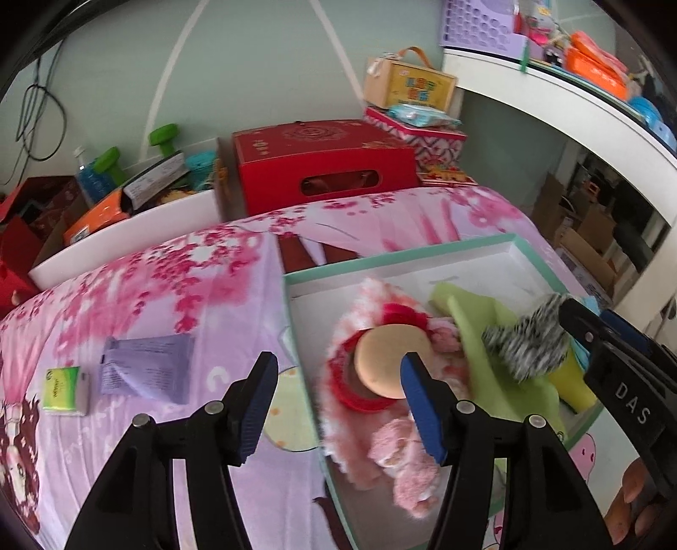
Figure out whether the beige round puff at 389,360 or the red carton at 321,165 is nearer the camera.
beige round puff

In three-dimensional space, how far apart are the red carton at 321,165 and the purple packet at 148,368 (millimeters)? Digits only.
375

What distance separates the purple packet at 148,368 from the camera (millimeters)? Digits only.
165

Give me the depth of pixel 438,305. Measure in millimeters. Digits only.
230

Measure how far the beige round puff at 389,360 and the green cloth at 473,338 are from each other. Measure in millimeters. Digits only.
63

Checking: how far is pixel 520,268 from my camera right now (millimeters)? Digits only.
269

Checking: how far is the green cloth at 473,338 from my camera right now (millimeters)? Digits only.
160

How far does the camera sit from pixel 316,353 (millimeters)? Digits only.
202

